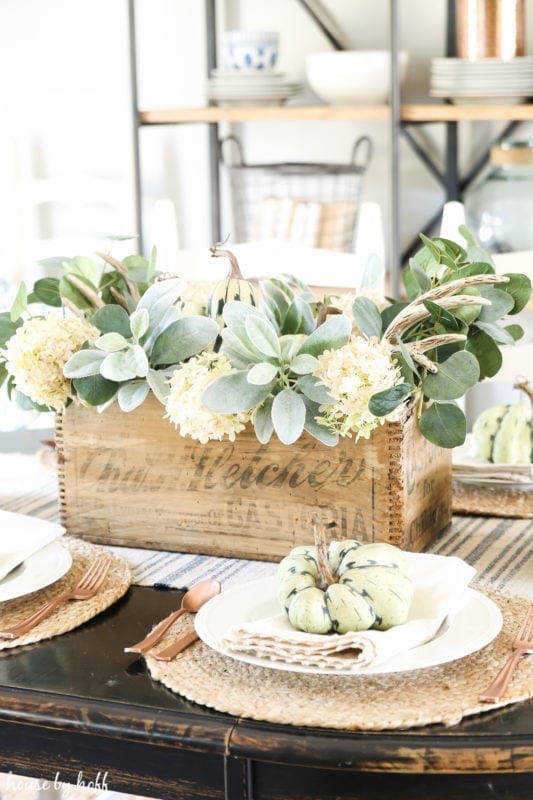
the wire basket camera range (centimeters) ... 396
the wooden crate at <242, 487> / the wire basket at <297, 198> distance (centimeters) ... 213
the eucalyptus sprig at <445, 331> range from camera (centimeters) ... 187
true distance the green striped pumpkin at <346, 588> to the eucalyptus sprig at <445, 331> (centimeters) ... 40
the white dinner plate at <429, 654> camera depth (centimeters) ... 155
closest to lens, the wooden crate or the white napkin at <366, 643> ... white napkin
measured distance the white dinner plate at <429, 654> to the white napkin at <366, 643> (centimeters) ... 7
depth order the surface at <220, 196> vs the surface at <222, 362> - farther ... surface at <220, 196>
